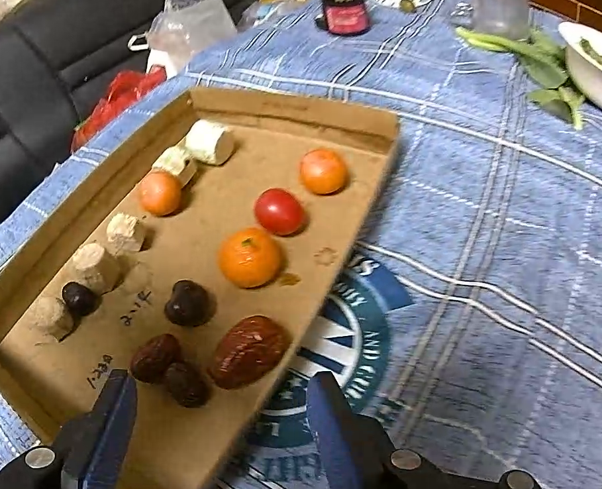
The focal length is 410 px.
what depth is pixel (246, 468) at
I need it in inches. 7 inches
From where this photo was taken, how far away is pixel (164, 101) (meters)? 0.41 meters
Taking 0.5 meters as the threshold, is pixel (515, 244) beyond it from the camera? no
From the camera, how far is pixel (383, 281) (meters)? 0.25 meters
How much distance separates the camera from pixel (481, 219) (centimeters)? 27 centimeters
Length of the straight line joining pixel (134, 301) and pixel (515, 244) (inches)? 10 inches
